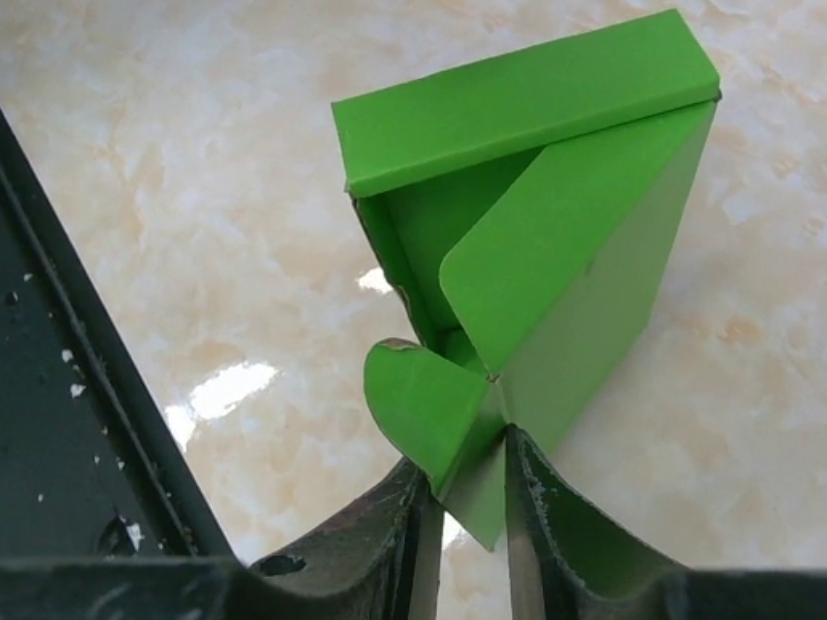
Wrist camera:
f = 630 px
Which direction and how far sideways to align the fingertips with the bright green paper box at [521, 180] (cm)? Right 1.0 centimeters.
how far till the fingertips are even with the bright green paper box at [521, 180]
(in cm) 3.1 centimeters.
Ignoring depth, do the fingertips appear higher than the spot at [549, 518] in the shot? Yes.
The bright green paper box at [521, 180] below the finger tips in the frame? No.
